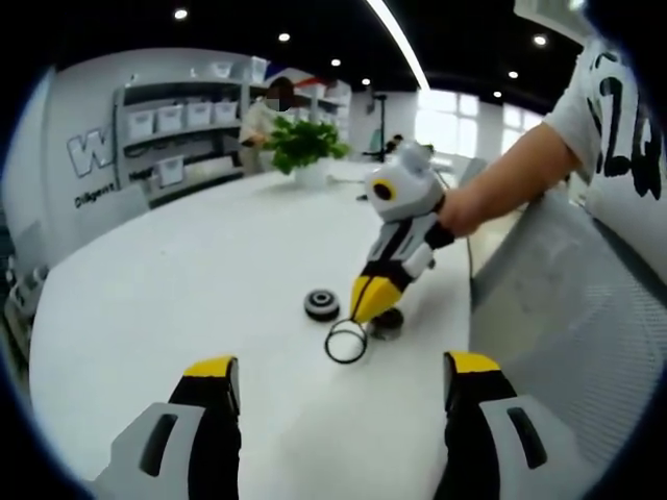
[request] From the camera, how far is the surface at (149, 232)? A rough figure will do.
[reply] 51 centimetres
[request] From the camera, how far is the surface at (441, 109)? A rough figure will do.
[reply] 366 centimetres
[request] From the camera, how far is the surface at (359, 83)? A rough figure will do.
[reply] 387 centimetres
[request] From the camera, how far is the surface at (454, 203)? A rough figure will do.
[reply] 23 centimetres
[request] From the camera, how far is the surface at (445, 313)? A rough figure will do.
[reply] 26 centimetres
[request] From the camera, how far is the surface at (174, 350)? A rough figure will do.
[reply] 19 centimetres
